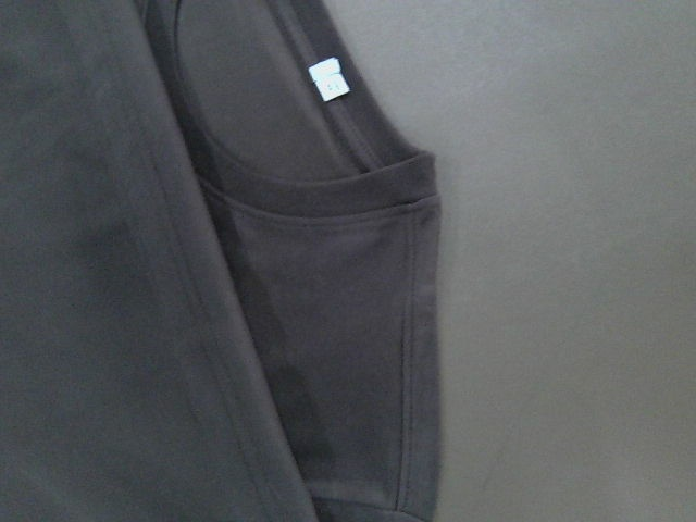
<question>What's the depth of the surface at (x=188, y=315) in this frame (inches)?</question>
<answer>9.2 inches</answer>
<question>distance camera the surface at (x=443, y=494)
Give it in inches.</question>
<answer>8.1 inches</answer>
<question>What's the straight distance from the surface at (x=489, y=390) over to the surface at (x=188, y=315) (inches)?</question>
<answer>5.4 inches</answer>
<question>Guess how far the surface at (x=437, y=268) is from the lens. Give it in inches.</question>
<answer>8.5 inches</answer>
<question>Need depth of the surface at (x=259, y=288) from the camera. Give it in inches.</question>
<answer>9.0 inches</answer>
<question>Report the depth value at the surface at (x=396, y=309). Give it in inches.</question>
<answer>8.5 inches</answer>
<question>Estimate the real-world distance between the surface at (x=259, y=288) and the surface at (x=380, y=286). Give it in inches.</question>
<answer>2.2 inches</answer>
